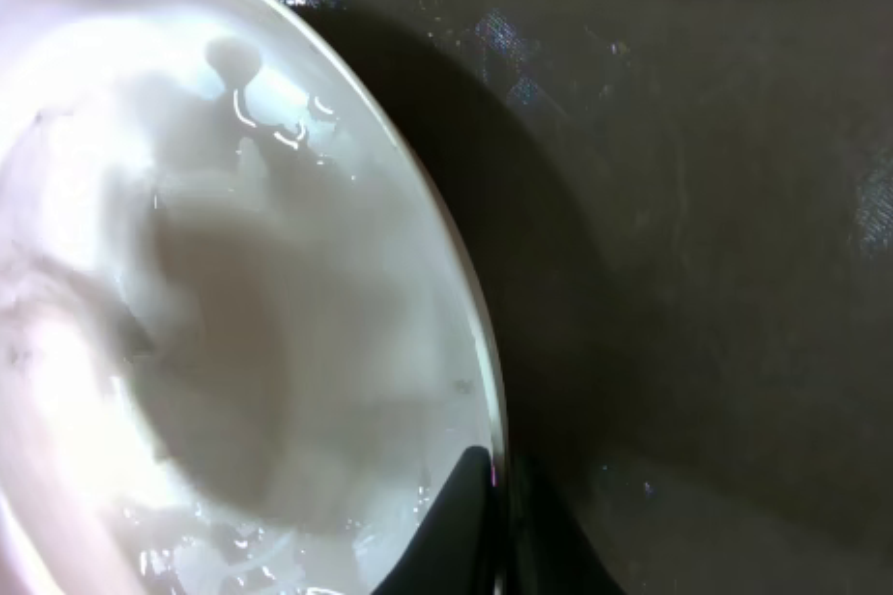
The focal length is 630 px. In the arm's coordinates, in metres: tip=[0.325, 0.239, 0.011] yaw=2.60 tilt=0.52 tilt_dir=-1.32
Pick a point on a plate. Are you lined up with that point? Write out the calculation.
Plate: pixel (194, 400)
Where the gripper would land: (536, 436)
Gap right in the image ≈ -0.079 m
Gap up in the image ≈ -0.003 m
Image right, in the arm's axes = (cos(yaw), sin(yaw)) = (cos(2.60), sin(2.60)) = (-0.857, 0.516)
Image up, in the arm's axes = (-sin(yaw), cos(yaw)) = (-0.516, -0.857)
Move = gap right × image right + gap up × image up = -0.079 × (-0.857, 0.516) + (-0.003) × (-0.516, -0.857) = (0.069, -0.038) m
Target = tip + move = (0.325, 0.239) + (0.069, -0.038) = (0.394, 0.201) m
Distance to move = √(0.069² + (-0.038)²) = 0.079 m
Lined up (within 0.02 m)? 0.079 ≥ 0.02, so no
